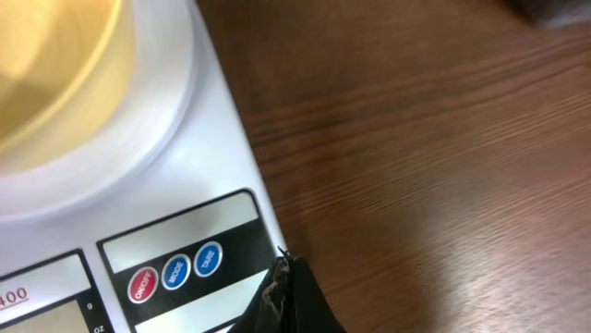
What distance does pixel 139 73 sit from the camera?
0.398 ft

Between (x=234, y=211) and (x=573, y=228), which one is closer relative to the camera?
(x=234, y=211)

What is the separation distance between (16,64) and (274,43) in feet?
0.388

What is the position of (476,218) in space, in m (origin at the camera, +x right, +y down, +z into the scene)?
(0.110, 0.032, 0.182)

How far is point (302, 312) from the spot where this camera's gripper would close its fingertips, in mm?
34

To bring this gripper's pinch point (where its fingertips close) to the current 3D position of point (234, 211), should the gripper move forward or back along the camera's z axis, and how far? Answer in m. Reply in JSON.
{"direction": "forward", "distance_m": 0.042}

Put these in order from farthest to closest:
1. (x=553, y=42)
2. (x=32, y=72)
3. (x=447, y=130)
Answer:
(x=553, y=42)
(x=447, y=130)
(x=32, y=72)

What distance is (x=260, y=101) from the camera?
170 millimetres

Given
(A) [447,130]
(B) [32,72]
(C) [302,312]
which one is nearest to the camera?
(C) [302,312]

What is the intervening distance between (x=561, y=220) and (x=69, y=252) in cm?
27.5

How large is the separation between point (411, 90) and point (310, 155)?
7.9 cm

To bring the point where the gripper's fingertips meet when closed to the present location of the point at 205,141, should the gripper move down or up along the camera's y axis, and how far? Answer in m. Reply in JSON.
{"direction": "up", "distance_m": 0.046}

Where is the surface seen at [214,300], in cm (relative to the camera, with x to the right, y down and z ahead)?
(-3.6, 5.9, 13.4)

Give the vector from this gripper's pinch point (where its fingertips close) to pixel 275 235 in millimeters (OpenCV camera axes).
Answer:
(-9, -2, 46)

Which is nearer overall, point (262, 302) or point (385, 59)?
point (262, 302)

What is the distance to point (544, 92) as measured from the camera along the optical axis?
0.207 m

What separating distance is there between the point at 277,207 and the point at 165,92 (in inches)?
3.08

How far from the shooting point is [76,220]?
0.123m

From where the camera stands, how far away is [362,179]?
0.173 metres

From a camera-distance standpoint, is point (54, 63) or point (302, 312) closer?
point (302, 312)

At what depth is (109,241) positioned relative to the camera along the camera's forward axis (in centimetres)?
12.5

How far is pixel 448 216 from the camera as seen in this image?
0.587ft

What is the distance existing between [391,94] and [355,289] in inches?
4.58

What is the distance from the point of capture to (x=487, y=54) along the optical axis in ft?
0.669

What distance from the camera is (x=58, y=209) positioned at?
115 millimetres

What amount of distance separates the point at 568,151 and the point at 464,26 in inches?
4.38

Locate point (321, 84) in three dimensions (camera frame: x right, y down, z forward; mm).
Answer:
(15, -49, 178)
